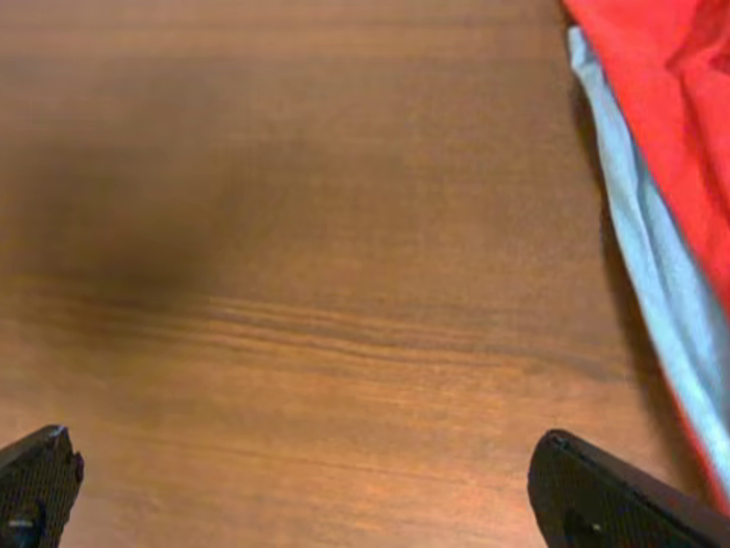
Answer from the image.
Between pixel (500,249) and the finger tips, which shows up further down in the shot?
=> the finger tips
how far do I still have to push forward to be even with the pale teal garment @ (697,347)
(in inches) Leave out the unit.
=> 7.5
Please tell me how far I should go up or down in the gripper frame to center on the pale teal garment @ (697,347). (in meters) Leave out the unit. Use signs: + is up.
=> -0.099
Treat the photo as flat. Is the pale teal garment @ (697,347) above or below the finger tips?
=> above
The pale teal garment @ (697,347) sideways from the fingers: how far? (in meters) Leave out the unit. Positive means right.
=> +0.246
